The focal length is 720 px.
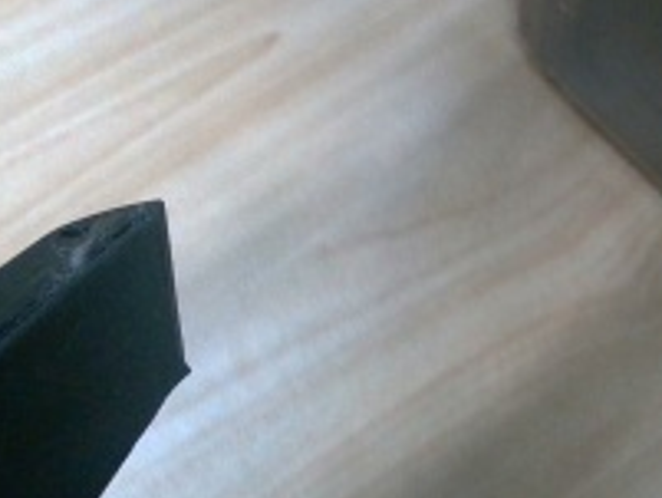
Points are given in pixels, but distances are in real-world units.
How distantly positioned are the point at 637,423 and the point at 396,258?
0.203 feet

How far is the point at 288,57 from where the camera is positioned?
0.18 meters

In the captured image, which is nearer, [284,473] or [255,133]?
[284,473]

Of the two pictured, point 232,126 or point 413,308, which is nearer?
point 413,308

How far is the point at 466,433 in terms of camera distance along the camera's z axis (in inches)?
5.67

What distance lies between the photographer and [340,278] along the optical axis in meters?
0.16

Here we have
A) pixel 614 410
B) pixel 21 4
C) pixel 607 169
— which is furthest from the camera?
pixel 21 4

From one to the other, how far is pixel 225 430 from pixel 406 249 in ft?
0.17

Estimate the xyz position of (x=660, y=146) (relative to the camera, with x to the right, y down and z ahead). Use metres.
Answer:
(0.076, -0.024, 0.155)

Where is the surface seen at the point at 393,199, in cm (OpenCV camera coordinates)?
(1.5, -1.1, 16.6)

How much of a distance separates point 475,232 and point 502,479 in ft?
0.17

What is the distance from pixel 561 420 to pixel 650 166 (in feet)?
0.21

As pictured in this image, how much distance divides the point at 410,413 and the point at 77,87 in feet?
0.38

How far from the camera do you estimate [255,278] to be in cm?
16.3

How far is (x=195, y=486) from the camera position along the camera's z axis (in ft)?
0.48

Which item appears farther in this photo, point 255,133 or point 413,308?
point 255,133

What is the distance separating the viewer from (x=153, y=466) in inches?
5.91

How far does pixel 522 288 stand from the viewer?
0.15m

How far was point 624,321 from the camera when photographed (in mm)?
148

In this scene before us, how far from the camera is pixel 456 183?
16.6 cm

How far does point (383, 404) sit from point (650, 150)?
3.33 inches

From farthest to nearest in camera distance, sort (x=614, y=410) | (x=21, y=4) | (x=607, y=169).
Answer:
(x=21, y=4) > (x=607, y=169) > (x=614, y=410)

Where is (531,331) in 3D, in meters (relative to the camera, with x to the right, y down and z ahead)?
(0.043, 0.018, 0.150)
